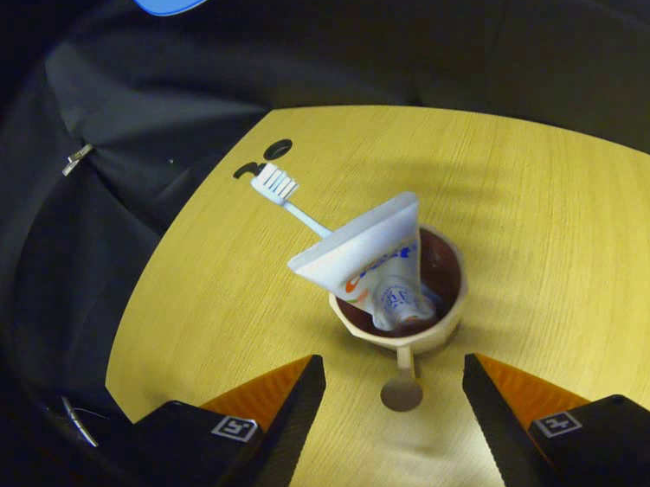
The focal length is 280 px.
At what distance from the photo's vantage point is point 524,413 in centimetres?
6.2

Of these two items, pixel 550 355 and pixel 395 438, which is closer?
pixel 550 355

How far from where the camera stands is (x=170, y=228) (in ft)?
1.814

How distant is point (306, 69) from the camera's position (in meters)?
0.372

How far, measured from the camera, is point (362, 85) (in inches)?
14.94

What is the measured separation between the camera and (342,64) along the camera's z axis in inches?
13.31

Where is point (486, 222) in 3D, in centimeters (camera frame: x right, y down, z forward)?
(18.3, -2.7, 27.9)

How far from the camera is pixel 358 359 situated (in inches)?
10.49

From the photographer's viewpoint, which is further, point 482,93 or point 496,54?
point 482,93

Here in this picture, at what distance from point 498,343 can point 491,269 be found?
0.296ft

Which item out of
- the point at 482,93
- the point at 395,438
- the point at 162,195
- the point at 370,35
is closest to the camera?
the point at 395,438

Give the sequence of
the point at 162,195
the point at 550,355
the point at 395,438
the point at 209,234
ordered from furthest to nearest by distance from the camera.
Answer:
the point at 162,195 > the point at 209,234 > the point at 395,438 > the point at 550,355

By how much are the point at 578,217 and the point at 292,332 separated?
0.380 metres

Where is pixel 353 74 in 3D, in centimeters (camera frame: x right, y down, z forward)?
(2.8, -29.6, 35.8)

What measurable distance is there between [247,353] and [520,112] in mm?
533

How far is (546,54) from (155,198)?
40.10 inches

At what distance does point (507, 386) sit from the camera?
0.086 m

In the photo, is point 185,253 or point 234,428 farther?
point 185,253

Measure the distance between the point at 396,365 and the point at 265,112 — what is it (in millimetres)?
604

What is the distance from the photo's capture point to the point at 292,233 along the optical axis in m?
0.389

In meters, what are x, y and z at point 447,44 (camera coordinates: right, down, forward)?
(0.124, -0.266, 0.221)

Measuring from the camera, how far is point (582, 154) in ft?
0.829

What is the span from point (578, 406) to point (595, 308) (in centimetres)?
22.0
